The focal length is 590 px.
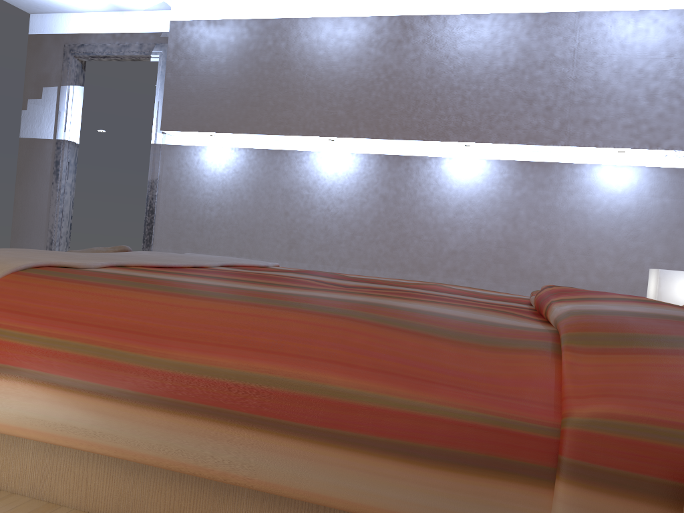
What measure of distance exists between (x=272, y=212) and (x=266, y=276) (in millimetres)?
2546

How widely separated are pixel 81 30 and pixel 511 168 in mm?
3717

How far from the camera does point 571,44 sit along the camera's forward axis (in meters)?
3.66

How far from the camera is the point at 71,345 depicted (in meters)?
1.23

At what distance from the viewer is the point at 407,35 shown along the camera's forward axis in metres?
3.95

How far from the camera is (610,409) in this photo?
916 mm

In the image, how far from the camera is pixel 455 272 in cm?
406

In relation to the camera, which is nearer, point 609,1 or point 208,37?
point 609,1

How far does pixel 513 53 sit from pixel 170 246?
289 centimetres

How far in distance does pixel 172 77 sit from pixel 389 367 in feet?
13.0

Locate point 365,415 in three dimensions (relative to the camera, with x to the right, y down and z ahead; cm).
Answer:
(4, 28, 104)

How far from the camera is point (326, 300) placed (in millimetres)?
1338

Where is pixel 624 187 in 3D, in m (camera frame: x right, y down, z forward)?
(1.80, -0.44, 3.77)

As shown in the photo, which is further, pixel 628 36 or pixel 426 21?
pixel 426 21

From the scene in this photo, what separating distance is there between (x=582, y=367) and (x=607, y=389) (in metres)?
0.06

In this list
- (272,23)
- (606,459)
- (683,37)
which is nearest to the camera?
(606,459)

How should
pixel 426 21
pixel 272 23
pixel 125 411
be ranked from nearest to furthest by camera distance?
pixel 125 411
pixel 426 21
pixel 272 23

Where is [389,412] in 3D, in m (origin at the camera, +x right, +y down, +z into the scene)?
(0.08, 0.27, 1.03)

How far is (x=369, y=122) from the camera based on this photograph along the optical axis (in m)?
4.02

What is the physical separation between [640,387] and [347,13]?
3.70m

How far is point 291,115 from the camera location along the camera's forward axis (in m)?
4.18

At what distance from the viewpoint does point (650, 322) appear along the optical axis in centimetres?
104
